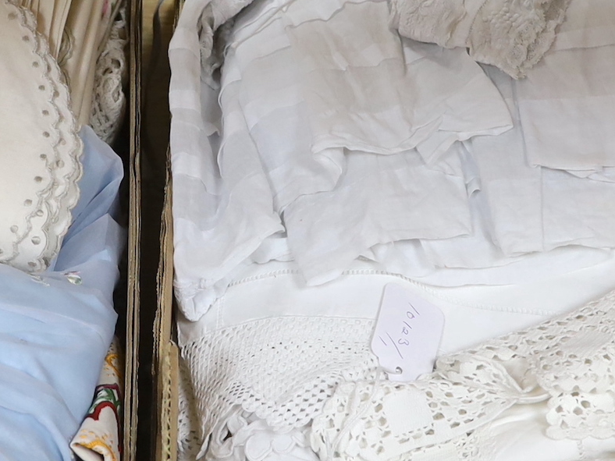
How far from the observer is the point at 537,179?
94 centimetres

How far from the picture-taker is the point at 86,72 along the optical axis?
38.4 inches

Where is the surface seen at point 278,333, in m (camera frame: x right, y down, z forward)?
(-0.02, 0.08, 0.89)

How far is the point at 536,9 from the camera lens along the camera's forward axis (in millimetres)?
991

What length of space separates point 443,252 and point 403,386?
0.14 metres

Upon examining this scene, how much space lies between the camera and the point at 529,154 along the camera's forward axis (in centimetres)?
95

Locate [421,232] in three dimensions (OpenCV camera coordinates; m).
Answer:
(0.08, 0.00, 0.91)

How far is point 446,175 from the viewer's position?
0.95m

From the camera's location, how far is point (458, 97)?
96 cm

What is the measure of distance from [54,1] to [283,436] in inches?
15.8

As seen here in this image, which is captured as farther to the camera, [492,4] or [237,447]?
[492,4]

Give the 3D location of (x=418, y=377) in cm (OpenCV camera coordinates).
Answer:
(8, 10, 86)

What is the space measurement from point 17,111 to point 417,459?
1.23 ft

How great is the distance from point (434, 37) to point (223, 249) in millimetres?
244

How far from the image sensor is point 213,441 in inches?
33.2

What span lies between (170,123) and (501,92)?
27 centimetres

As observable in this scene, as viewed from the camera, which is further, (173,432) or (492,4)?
(492,4)

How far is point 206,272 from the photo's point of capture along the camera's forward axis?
0.90 metres

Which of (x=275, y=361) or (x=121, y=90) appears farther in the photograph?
(x=121, y=90)

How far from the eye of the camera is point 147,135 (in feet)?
3.99

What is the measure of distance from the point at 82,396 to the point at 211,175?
23cm
